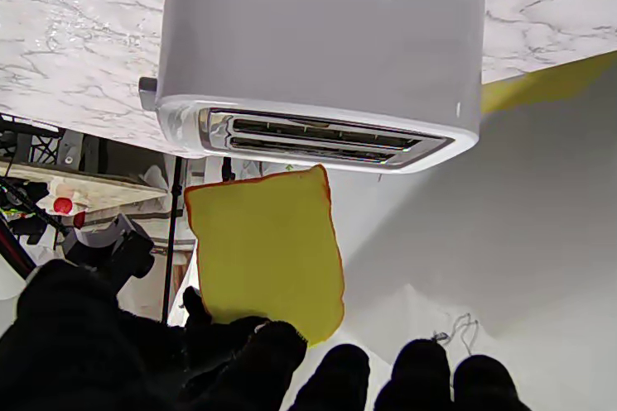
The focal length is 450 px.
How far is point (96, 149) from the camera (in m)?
1.710
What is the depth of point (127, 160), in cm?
181.1
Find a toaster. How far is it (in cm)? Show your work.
Pixel: (319, 26)
Edge pixels: (164, 6), (482, 40)
Span in pixels = sqrt((482 - 164)^2 + (40 - 6)^2) = 320 px
True span: about 20.9 cm
Distance = focal length * true span / span in pixels = 450 * 20.9 / 320 = 29.4 cm
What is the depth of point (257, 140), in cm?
33.7
